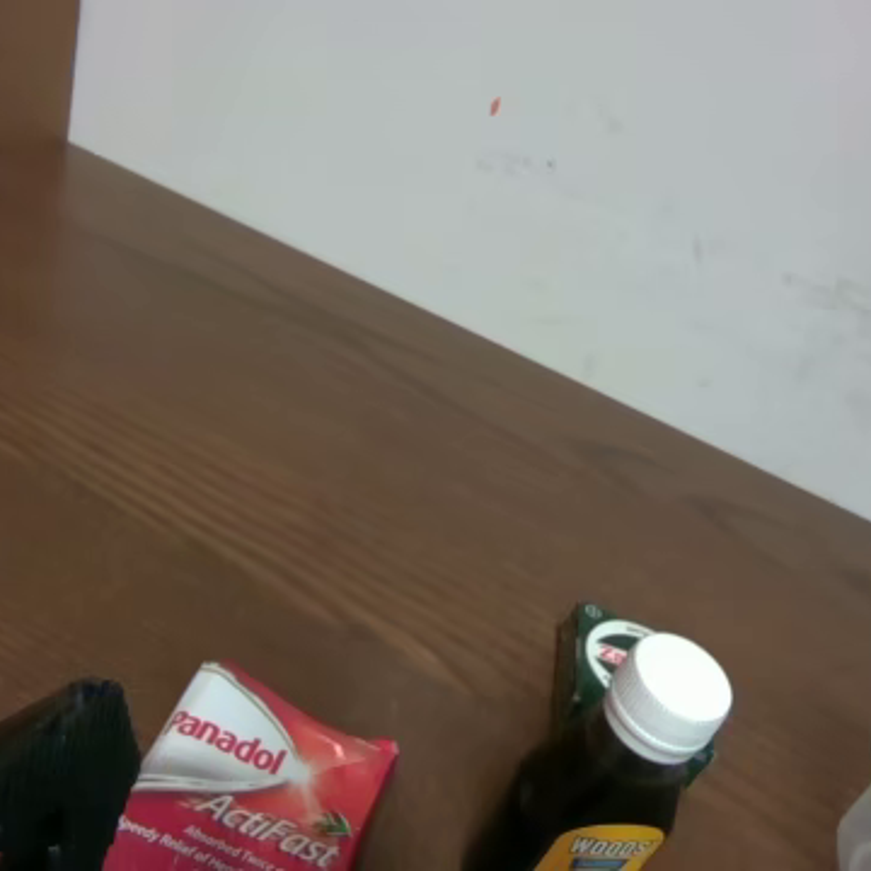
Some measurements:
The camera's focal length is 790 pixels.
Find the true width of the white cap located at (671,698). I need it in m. 0.029
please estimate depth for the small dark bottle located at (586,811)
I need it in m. 0.217
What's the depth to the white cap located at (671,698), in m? 0.203
